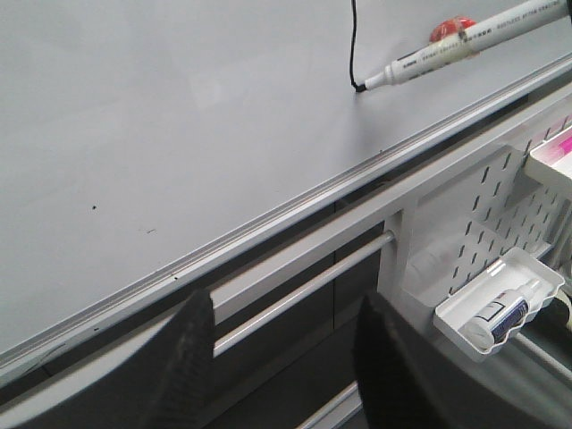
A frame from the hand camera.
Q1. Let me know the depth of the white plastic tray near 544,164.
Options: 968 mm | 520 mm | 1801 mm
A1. 520 mm

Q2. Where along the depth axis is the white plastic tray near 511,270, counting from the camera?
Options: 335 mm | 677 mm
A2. 677 mm

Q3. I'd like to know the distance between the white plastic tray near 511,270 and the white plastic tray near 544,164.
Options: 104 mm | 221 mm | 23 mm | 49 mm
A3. 221 mm

